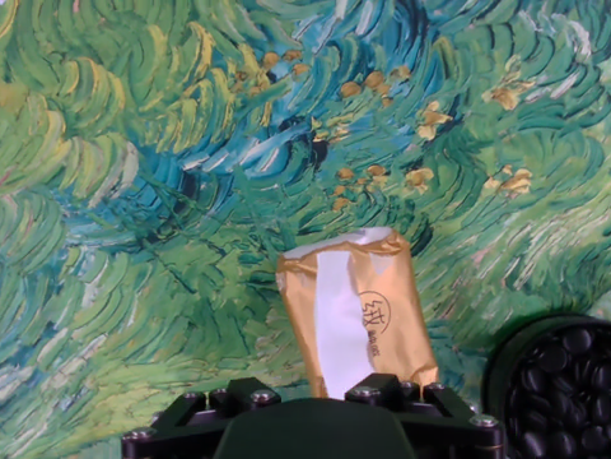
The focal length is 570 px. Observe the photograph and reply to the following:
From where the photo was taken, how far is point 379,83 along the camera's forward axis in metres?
0.450

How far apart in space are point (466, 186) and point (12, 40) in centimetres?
36.7

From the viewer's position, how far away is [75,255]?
44.7 cm

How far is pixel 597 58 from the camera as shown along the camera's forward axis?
0.453 meters

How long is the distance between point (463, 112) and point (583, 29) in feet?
0.378

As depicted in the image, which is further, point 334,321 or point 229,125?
point 229,125

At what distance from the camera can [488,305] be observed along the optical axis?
452 millimetres

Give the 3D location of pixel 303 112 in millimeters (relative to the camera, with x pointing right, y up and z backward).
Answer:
(-1, 91, -449)

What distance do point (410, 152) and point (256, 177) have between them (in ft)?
0.402

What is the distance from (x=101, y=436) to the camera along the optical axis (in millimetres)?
448

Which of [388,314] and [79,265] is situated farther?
[79,265]

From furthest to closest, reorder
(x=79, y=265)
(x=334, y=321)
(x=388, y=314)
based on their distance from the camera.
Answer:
(x=79, y=265) → (x=388, y=314) → (x=334, y=321)

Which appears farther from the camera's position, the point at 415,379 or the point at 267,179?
the point at 267,179

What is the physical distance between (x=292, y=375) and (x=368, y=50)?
26.1 cm

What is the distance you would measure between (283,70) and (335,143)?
6.9cm

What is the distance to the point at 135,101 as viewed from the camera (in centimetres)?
44.7

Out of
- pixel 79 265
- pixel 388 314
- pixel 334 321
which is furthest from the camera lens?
pixel 79 265

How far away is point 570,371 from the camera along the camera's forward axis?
1.346 feet

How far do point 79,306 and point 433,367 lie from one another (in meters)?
0.271

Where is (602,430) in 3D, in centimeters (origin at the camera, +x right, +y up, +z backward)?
(21.4, -14.5, -41.0)

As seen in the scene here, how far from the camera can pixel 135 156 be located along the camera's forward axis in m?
0.446

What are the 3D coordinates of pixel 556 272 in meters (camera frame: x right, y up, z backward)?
(0.199, -0.034, -0.452)

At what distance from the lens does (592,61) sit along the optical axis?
453 millimetres
